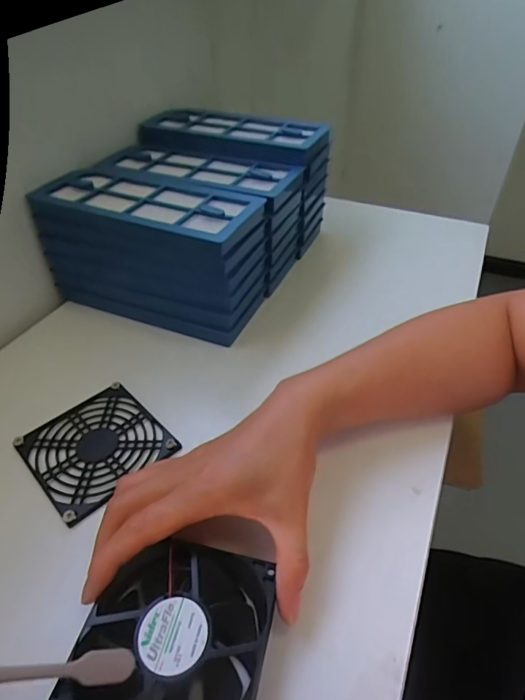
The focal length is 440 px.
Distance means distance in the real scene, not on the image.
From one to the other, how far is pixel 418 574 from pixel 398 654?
0.048 m

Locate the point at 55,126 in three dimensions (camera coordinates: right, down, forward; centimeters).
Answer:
(-33.7, -36.4, 71.6)

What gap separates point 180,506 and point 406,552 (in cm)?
14.9

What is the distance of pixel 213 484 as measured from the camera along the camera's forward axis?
0.249m

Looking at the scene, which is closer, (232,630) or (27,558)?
(232,630)

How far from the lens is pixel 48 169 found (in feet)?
2.543

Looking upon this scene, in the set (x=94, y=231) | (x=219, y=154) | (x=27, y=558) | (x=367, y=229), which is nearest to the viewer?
(x=27, y=558)

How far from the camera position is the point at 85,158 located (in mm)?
759

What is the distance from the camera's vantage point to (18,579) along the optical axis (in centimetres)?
29.9

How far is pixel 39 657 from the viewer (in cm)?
24.2

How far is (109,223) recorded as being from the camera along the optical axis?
38.0 centimetres

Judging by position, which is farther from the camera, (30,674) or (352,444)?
(352,444)

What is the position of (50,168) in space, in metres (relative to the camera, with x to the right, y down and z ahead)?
(-0.371, -0.319, 0.772)

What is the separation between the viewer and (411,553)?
11.09 inches

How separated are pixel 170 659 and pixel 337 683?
8.8 centimetres

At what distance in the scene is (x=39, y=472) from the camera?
316 mm

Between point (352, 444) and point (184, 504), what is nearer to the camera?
point (184, 504)

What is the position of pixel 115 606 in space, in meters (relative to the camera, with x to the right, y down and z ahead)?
(-0.081, 0.141, 0.242)

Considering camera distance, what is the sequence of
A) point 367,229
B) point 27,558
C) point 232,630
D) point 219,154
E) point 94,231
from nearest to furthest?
point 232,630 < point 27,558 < point 94,231 < point 219,154 < point 367,229

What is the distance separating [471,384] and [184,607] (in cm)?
24.5

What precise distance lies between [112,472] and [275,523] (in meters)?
0.132

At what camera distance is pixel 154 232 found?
363 mm

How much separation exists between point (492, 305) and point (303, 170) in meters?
0.233
